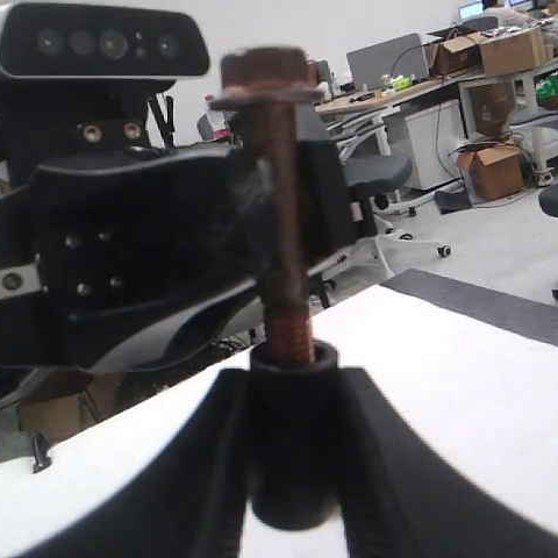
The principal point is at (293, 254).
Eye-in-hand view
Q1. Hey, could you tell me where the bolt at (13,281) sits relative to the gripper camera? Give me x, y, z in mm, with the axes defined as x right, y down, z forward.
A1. (-71, 7, 147)

